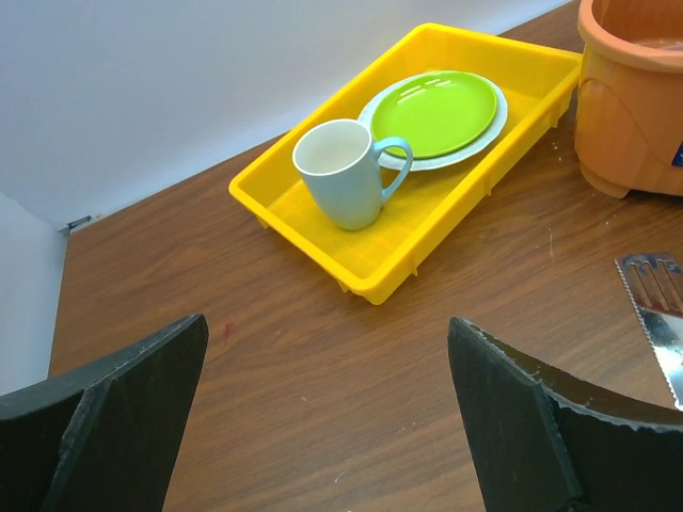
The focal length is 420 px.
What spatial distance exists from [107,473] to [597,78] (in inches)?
16.04

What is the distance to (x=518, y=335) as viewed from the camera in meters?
0.367

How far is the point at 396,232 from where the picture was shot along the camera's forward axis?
0.464 meters

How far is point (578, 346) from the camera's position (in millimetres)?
347

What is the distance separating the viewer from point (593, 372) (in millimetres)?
333

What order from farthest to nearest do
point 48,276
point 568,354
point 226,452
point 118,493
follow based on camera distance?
1. point 48,276
2. point 226,452
3. point 568,354
4. point 118,493

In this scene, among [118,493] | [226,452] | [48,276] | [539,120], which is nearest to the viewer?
[118,493]

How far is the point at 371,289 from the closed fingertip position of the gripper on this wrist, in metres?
0.222

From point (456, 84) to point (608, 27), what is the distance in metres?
0.172

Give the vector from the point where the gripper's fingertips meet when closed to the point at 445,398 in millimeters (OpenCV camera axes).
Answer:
(91, 94, 206)

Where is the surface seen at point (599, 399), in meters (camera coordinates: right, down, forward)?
(0.047, 0.026, 0.078)

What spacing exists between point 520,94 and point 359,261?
12.22 inches

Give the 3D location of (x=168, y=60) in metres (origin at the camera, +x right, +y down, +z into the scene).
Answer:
(-0.238, -0.264, 0.544)

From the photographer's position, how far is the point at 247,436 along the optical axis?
38.3cm

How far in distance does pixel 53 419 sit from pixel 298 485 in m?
0.320

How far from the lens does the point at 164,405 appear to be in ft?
0.377

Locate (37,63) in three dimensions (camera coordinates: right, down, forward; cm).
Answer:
(-37.9, -24.0, 50.3)

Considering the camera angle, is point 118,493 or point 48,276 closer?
point 118,493

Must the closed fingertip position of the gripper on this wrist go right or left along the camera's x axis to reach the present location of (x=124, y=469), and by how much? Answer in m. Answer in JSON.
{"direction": "left", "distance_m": 0.043}

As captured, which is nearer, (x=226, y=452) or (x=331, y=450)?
(x=331, y=450)

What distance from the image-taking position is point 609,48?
0.300 metres

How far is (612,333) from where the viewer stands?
0.346m

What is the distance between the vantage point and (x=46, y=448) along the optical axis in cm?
7.0

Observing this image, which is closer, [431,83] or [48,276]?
[431,83]

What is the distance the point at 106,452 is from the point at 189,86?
0.591m

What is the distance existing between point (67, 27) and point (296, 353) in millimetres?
468

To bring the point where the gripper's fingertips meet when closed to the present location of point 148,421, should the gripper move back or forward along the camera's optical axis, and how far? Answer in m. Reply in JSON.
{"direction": "back", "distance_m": 0.043}
